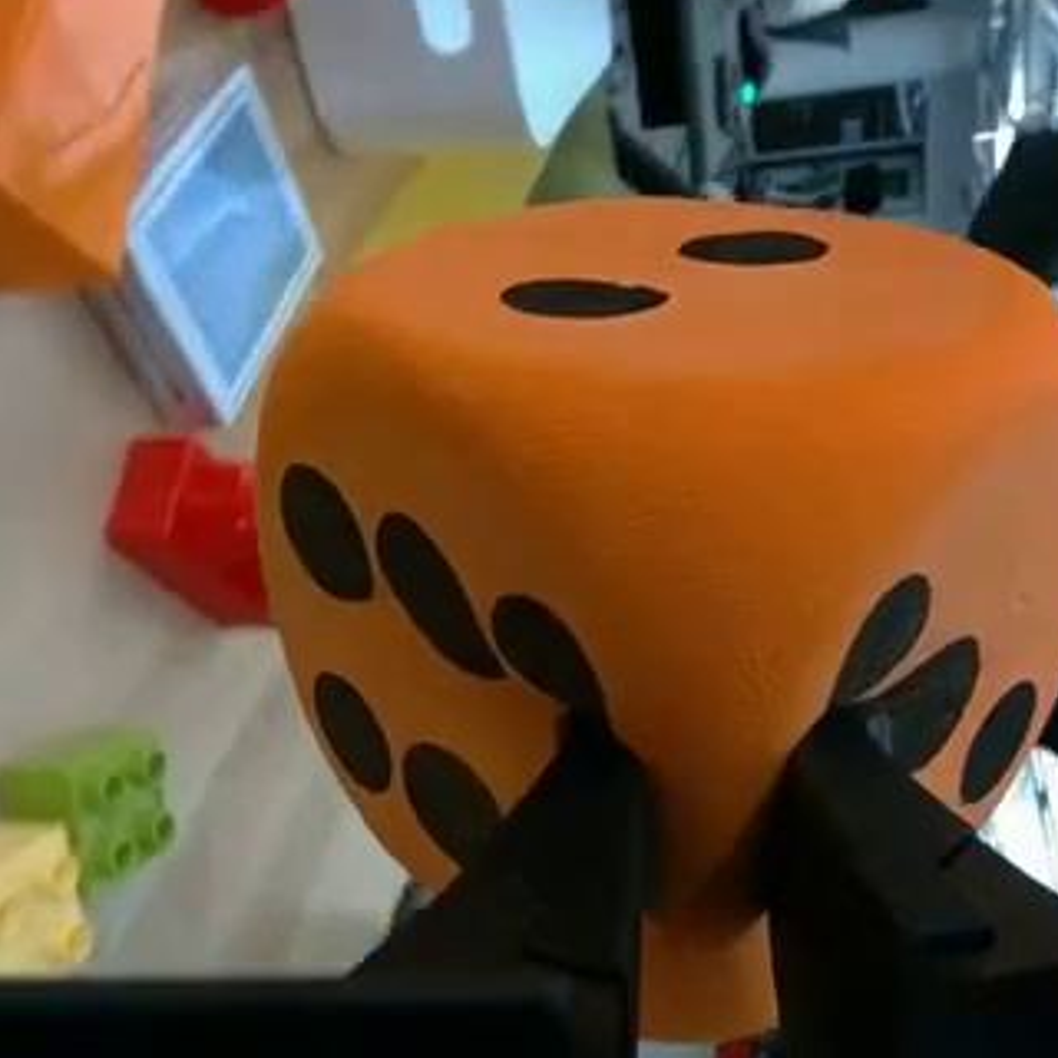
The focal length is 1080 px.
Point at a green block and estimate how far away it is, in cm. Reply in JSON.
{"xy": [87, 785], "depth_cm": 23.8}
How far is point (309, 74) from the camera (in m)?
0.385
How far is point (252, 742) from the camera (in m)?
0.342
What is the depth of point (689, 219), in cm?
14.4
